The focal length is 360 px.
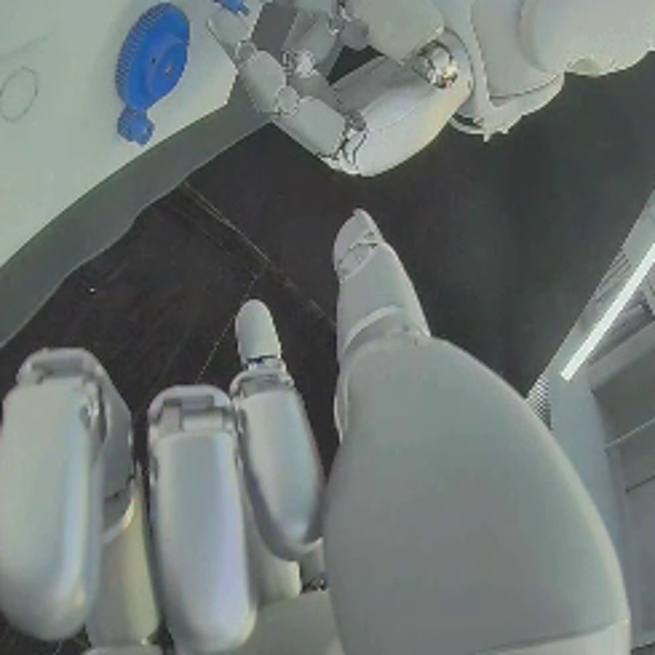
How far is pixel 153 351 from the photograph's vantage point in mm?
810

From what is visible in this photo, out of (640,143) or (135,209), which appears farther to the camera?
(640,143)

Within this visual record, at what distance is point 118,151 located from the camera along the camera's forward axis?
0.248 m

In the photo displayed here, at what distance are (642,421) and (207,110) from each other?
116.23 inches

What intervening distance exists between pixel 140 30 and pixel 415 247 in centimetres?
90.3

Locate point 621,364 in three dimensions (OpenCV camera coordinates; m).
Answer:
(2.163, 0.175, 2.114)

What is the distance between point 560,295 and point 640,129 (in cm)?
47.0

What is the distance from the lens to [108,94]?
200mm

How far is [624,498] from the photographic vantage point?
184.7 centimetres

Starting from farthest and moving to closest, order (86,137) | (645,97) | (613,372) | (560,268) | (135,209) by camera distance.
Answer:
(613,372)
(560,268)
(645,97)
(135,209)
(86,137)

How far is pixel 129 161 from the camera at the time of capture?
27.7 centimetres

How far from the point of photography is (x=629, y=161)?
2.383ft

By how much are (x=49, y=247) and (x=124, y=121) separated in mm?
92

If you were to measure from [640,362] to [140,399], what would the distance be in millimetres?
3061

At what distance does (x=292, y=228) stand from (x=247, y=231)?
0.503 feet

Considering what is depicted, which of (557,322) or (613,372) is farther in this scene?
(613,372)

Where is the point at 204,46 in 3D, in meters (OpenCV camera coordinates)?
(-0.107, -0.192, 0.271)

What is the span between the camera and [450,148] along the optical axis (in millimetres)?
846

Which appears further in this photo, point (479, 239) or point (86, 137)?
point (479, 239)

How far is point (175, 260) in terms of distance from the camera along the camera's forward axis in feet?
3.150

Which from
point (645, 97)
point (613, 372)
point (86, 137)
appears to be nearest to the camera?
point (86, 137)

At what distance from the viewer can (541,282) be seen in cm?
97.3

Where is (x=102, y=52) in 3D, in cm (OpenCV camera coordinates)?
(-13.4, -13.2, 17.3)
